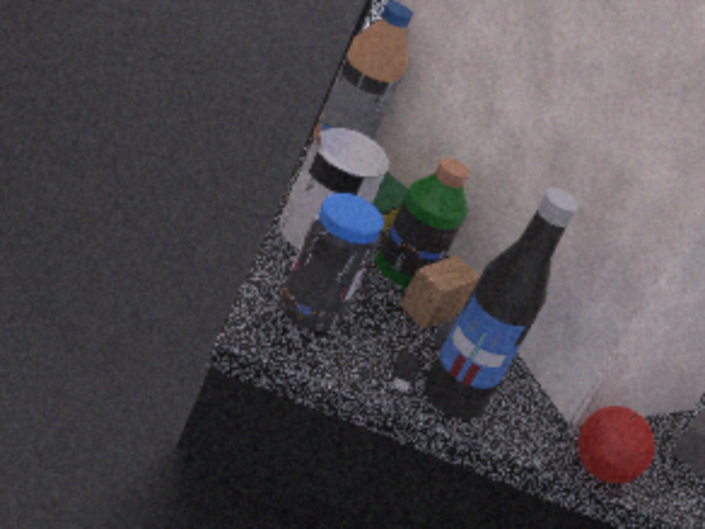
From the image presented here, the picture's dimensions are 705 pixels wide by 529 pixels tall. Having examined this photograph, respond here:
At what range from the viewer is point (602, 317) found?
1226 mm

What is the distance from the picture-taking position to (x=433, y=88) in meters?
1.433

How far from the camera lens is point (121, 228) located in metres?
2.793

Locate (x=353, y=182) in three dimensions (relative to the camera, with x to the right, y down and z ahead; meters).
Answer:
(0.002, -0.076, 1.274)

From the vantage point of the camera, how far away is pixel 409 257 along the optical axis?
4.349ft

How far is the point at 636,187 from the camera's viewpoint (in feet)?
3.889

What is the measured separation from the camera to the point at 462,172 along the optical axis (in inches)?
50.99

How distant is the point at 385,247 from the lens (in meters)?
1.346

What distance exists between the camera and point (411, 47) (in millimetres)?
1463

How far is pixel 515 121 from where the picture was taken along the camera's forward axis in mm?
1322
